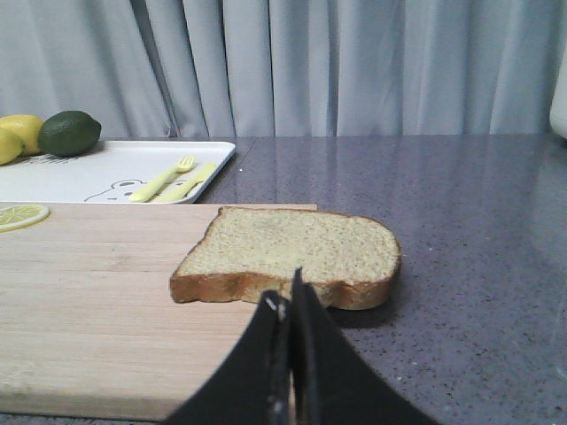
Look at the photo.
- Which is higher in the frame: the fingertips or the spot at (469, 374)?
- In the frame, the fingertips appear higher than the spot at (469, 374).
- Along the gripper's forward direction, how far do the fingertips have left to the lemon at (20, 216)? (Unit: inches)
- To be level with the lemon at (20, 216), the gripper must still advance 10.7 inches.
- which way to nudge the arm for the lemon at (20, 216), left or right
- With respect to the fingers, the lemon at (20, 216) is located on the left.
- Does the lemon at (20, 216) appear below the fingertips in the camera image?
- No.
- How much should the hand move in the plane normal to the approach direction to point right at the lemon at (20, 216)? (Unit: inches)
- To center the lemon at (20, 216) on the tool axis, the gripper moves 9.5 inches to the left and 3.2 inches down.
